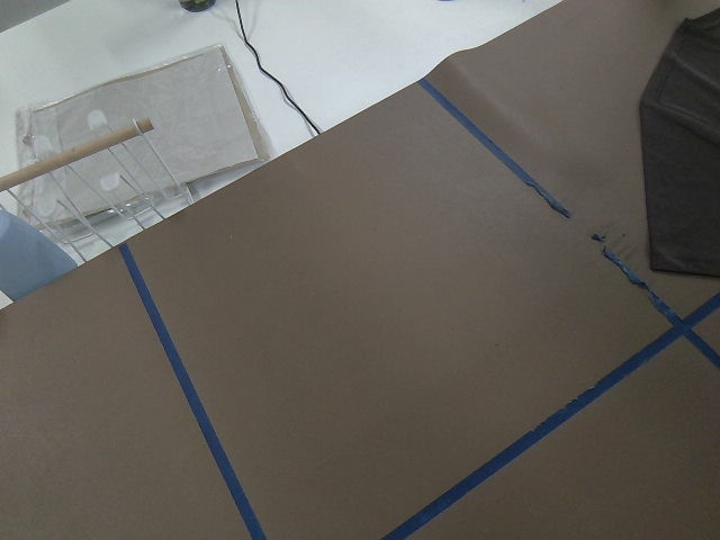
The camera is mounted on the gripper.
Distance between the spot at x=14, y=101 and the spot at x=57, y=512 please
Report lengths in m. Round it. Answer: roughly 0.71 metres
Guess how far the spot at x=456, y=79 is from the lens. Report lengths in m. Round it. Answer: roughly 0.64 metres
How far away from the viewer does the spot at x=14, y=101 sit? Report lengths in m. Round it. Answer: roughly 0.86 metres
what is distance between the spot at x=573, y=209 and the spot at x=456, y=79
Report lengths in m. Round it. Answer: roughly 0.22 metres
Nearer to camera: the spot at x=61, y=24, or the spot at x=57, y=512? Answer: the spot at x=57, y=512
I'd like the distance from the camera to the spot at x=654, y=494. Report lengths in m. Round it. Answer: roughly 0.41 metres
If I'm looking through this camera, how far away is the spot at x=573, y=209? Report lengths in m. Round it. Answer: roughly 0.54 metres
what is distance of the spot at x=594, y=410 to the camera
Report lengths in m. Round it. Answer: roughly 0.44 metres
